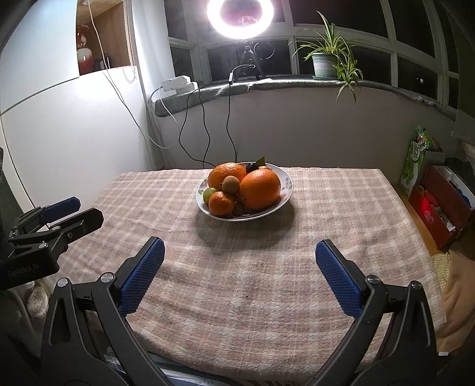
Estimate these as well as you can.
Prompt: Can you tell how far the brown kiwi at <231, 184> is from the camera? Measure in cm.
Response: 28.6 centimetres.

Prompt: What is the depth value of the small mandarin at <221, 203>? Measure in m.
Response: It's 0.269 metres away.

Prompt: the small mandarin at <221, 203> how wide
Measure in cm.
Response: Probably around 4.0 centimetres.

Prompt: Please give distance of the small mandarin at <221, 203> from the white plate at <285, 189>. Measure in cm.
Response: Roughly 12.2 centimetres in a straight line.

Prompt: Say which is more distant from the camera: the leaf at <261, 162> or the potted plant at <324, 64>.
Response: I'd go with the potted plant.

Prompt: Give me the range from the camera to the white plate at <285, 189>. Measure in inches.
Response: Approximately 12.6 inches.

